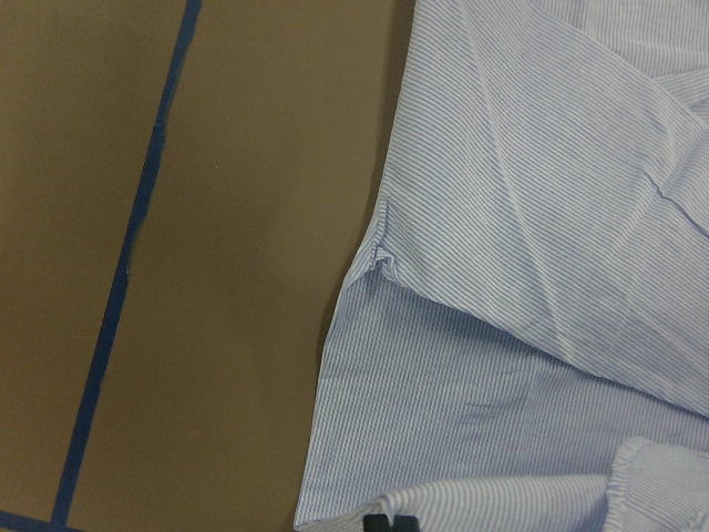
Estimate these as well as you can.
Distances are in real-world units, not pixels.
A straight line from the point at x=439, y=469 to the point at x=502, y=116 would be 0.22 meters long.
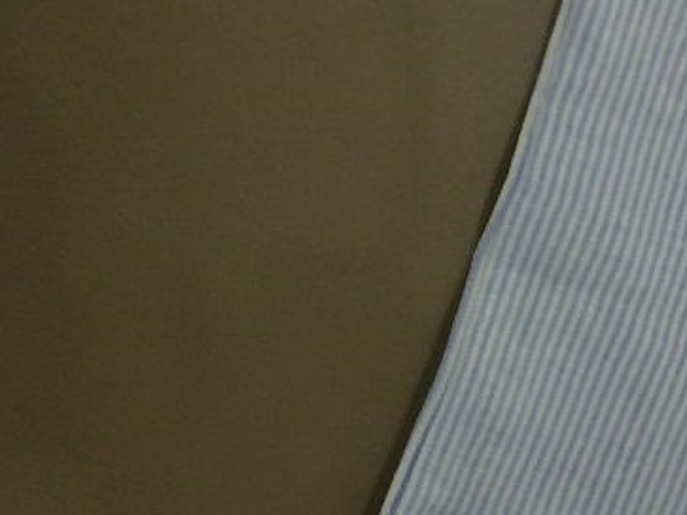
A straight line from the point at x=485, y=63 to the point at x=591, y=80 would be 0.02 meters long.
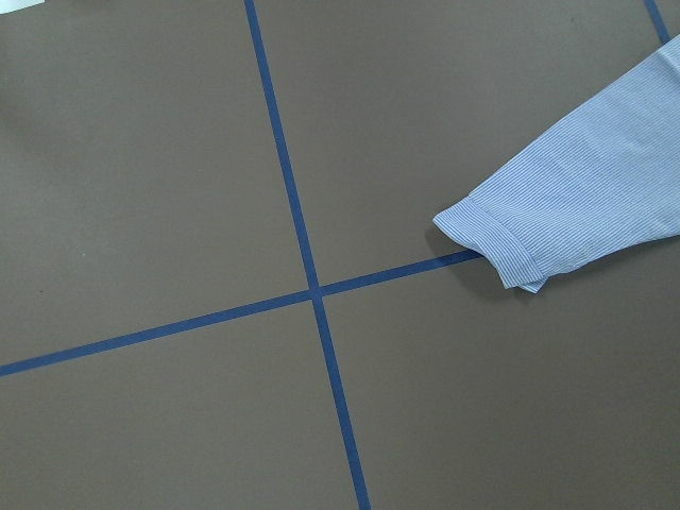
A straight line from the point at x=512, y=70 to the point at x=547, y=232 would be 0.18 meters long.
